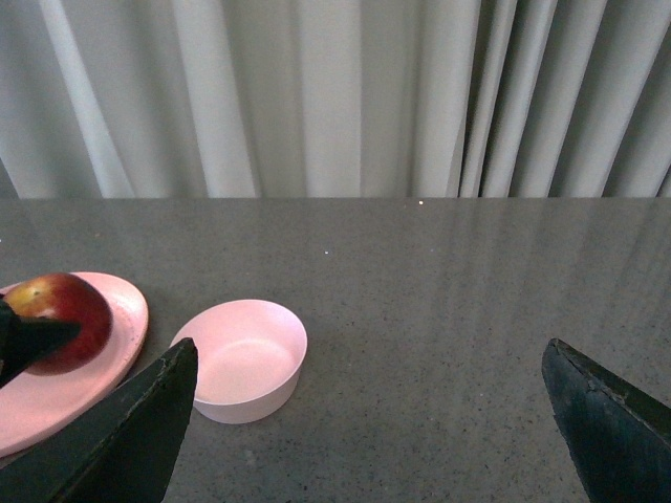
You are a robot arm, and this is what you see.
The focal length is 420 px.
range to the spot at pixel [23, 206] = 68.1 cm
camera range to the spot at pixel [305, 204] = 68.9 cm
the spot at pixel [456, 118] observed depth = 61.5 cm
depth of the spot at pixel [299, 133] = 66.9 cm
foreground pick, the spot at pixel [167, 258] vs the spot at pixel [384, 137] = the spot at pixel [167, 258]
